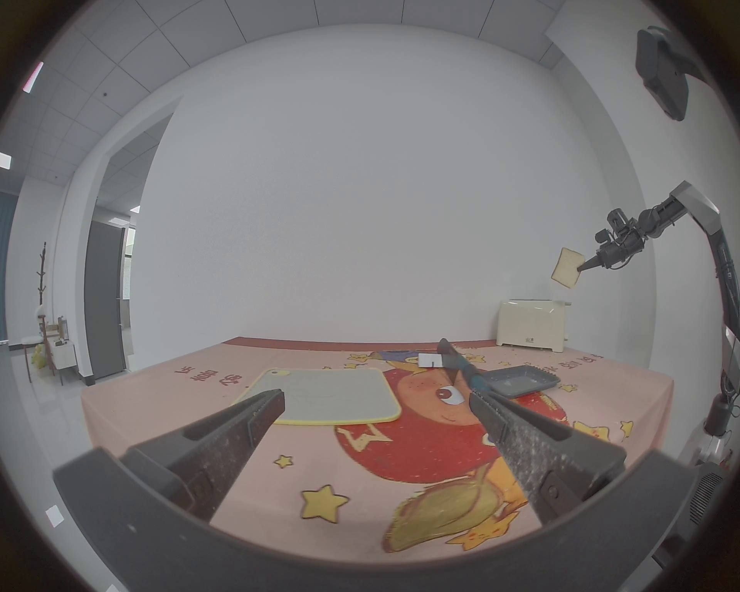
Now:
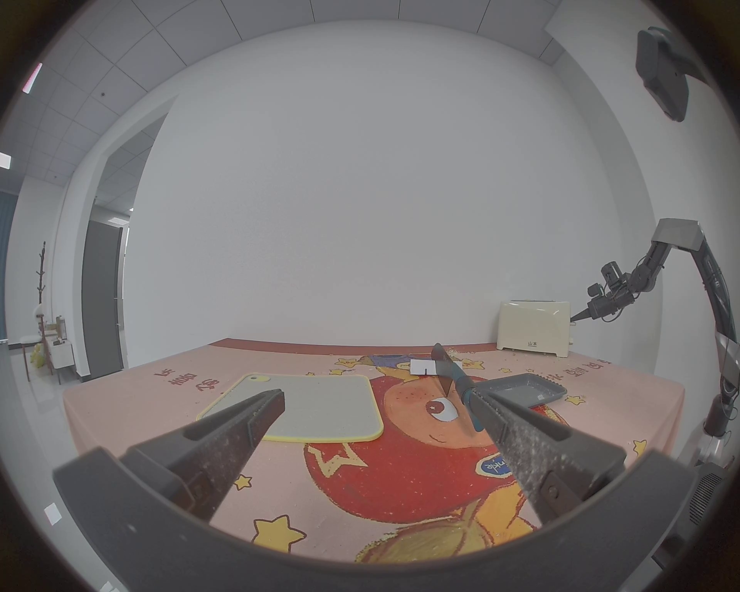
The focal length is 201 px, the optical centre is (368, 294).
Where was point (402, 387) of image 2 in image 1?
[413, 377]
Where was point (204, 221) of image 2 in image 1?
[215, 222]
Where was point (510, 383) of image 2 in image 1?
[509, 374]
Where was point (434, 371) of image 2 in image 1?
[440, 364]
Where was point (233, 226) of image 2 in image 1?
[244, 228]
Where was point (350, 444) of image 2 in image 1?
[374, 424]
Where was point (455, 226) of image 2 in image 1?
[457, 229]
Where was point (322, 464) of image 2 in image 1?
[352, 441]
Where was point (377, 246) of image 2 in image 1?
[384, 248]
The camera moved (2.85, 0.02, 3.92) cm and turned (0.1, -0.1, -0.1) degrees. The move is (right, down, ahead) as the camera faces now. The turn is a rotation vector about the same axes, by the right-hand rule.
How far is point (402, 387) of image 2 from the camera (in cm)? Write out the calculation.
In image 1: (413, 377)
Lens distortion: small
With the camera's turn undone = (413, 377) rotated by (-0.1, 0.1, 0.1) degrees = (413, 378)
Parallax in x = 413 − 402 = 11 px
Pixels from centre = 413 − 368 = 45 px
Depth = (focal length × move right − pixels from centre × move ahead) ÷ parallax = (201 × 2.85 − 45 × 3.92) ÷ 11 = (572.85 − 176.4) ÷ 11 = 396.45 ÷ 11 = 36.0 cm
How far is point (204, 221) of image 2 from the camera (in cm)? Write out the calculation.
In image 1: (215, 222)
Lens distortion: too large to triangulate
Depth by eye ≈ 63.2 cm
